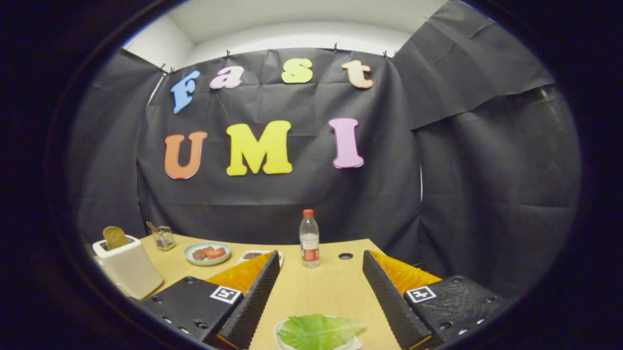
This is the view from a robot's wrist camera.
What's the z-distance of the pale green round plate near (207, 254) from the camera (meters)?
0.493 m.
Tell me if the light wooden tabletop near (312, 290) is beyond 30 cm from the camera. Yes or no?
Yes.
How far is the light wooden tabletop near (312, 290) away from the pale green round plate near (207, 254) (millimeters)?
413 mm.
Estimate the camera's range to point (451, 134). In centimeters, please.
56.9 cm.
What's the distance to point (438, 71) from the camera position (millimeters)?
537 mm.
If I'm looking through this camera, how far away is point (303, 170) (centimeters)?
87.3 cm.
